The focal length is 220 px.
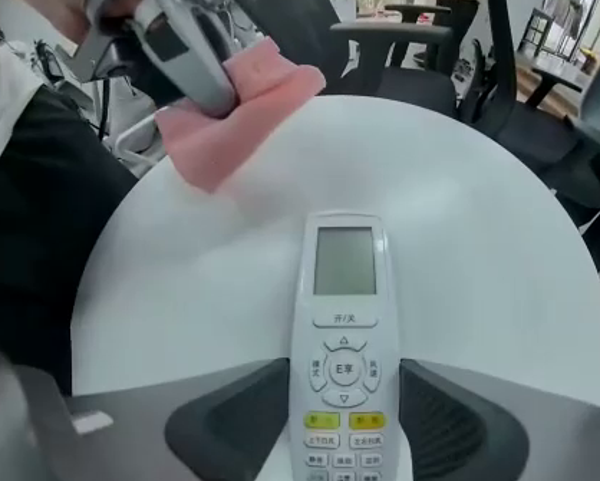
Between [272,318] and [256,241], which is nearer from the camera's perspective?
[272,318]

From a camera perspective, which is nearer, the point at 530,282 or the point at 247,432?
the point at 247,432

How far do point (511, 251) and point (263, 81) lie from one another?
0.209 meters

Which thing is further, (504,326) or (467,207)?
(467,207)

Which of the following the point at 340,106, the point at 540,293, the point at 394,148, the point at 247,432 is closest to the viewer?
the point at 247,432

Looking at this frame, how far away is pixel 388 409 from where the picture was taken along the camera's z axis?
72 mm

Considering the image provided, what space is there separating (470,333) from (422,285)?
42mm

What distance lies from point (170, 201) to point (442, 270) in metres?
0.244

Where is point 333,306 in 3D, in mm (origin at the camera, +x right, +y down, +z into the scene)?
(16, 32, 101)

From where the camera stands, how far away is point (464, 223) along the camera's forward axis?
128mm

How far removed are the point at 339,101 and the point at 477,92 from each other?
0.634 metres

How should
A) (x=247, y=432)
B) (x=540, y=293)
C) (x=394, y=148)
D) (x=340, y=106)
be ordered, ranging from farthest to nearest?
1. (x=340, y=106)
2. (x=394, y=148)
3. (x=540, y=293)
4. (x=247, y=432)

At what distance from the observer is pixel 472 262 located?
113 mm

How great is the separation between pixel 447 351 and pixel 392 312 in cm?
4.6

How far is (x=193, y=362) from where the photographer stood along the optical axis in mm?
123

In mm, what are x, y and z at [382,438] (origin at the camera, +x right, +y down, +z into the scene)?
(31, 85, 66)

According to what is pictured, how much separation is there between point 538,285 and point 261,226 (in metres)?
0.208

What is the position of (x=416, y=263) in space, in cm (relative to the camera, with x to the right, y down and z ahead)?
(7.4, 1.4, 12.4)

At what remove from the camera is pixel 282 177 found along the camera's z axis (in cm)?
18.7

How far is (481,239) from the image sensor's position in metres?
0.119

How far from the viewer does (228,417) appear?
0.057 meters

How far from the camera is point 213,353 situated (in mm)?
123

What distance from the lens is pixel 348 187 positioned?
16.6cm
